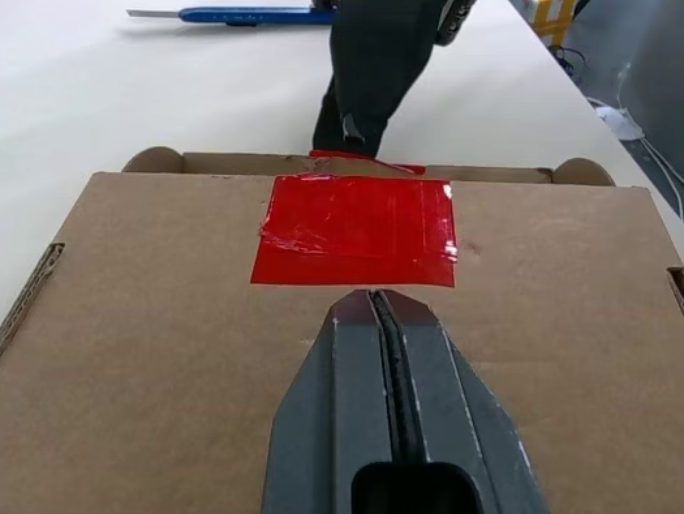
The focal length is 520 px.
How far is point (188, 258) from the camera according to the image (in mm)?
118

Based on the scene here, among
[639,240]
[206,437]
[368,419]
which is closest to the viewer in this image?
[368,419]

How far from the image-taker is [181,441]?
0.292 feet

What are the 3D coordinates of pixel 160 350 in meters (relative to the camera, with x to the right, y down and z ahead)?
(-0.036, 0.019, 0.102)

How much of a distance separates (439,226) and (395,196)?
0.047ft

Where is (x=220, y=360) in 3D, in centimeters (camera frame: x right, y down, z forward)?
(-2.4, 2.0, 10.0)

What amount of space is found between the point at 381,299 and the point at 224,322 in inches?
1.31

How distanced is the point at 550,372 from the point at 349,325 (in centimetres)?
4.5

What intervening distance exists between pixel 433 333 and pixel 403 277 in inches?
1.47

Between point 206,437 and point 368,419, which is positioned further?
point 206,437

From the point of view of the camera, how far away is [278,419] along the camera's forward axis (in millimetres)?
67

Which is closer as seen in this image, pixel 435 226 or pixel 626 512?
pixel 626 512

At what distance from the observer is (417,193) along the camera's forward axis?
13.2 cm

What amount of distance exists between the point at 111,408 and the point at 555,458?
0.081 m

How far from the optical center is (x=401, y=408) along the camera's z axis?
63 mm

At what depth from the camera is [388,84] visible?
16.4 centimetres

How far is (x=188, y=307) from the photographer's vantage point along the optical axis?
109 mm

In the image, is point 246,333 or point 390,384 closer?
point 390,384

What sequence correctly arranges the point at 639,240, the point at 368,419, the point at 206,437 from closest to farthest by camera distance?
the point at 368,419
the point at 206,437
the point at 639,240

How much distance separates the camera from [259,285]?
0.112 meters

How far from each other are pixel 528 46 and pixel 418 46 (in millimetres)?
181

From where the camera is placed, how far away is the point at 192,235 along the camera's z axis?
0.123 m

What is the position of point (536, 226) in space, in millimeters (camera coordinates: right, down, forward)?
(47, -7, 126)
